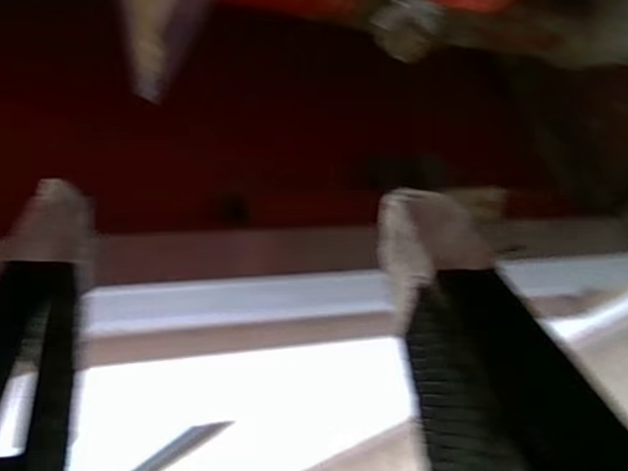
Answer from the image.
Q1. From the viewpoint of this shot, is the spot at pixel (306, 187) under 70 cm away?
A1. yes

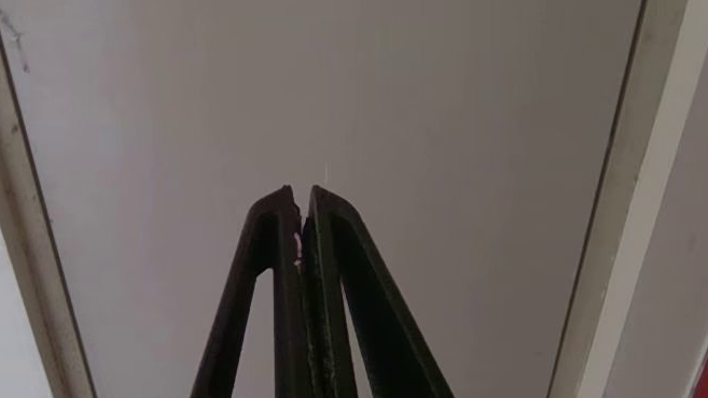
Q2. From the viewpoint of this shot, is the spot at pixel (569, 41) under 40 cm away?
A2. no

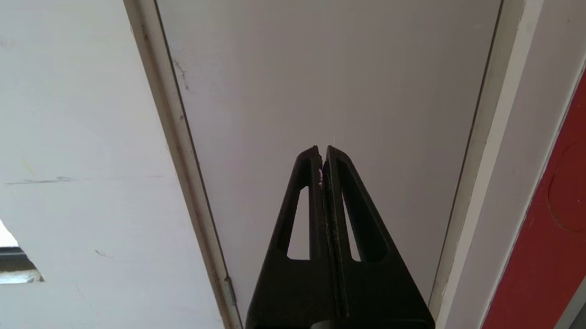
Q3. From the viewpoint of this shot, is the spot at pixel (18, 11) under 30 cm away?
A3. no

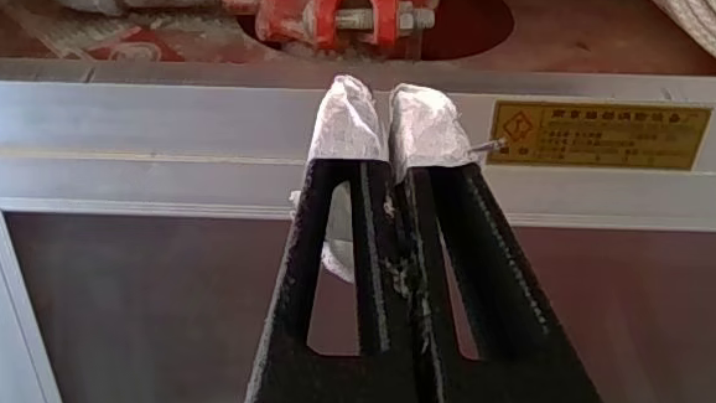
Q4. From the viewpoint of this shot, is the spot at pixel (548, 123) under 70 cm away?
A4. yes

